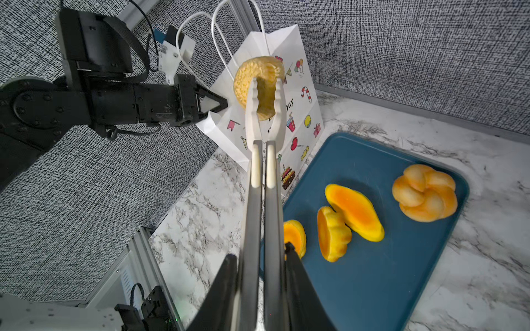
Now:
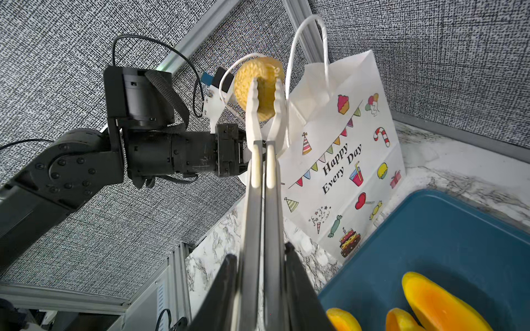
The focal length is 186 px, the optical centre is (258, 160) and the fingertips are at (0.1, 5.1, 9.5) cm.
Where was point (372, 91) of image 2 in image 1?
[299, 56]
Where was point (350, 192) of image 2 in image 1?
[286, 136]
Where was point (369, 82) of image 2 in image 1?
[297, 48]
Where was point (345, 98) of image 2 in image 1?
[280, 59]
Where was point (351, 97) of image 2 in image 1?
[284, 59]
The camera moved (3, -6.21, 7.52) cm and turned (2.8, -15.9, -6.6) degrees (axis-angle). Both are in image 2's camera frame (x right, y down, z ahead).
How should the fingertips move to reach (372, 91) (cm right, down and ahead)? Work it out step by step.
Match in image 1: (299, 56)
Lens distortion: small, but non-square pixels can throw off triangulation
Estimated depth ≈ 25.9 cm
Right of the camera ≈ 16.0 cm
Down from the camera ≈ -9.1 cm
Offset = (right, down, depth) - fingertips = (16.0, -9.1, 25.9) - (0.1, 5.1, 9.5) = (15.9, -14.2, 16.4) cm
Between the fingers? no
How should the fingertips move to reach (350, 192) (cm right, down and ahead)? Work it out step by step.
Match in image 1: (286, 136)
Lens distortion: small, but non-square pixels can throw off triangulation
Estimated depth ≈ 30.0 cm
Right of the camera ≈ 14.9 cm
Down from the camera ≈ 4.8 cm
Offset = (right, down, depth) - fingertips = (14.9, 4.8, 30.0) - (0.1, 5.1, 9.5) = (14.8, -0.3, 20.5) cm
Between the fingers? no
